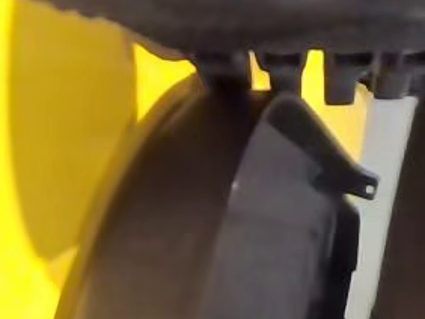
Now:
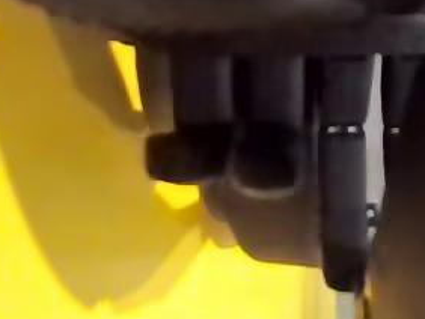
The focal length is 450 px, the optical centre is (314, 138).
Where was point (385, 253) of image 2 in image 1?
on the gripper
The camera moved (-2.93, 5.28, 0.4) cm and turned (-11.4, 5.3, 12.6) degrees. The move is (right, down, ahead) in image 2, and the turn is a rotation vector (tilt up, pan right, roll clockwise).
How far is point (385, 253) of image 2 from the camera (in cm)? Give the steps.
Match in image 1: it moves with the camera, so can't triangulate
Depth by eye ≈ 7.6 cm
